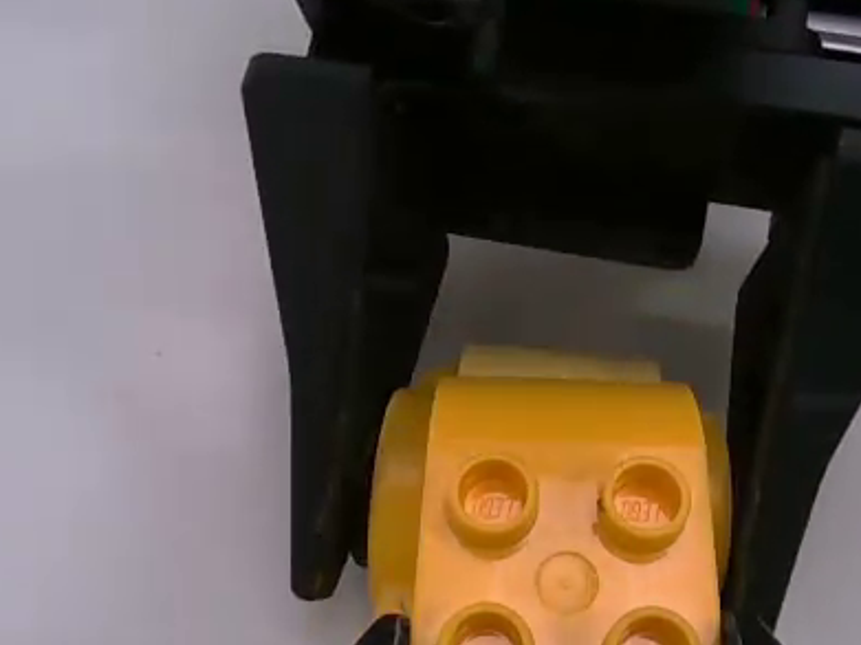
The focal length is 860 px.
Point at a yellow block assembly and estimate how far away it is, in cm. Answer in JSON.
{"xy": [549, 511], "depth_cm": 9.2}
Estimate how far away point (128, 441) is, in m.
0.163
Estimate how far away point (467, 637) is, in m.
0.085
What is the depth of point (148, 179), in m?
0.205
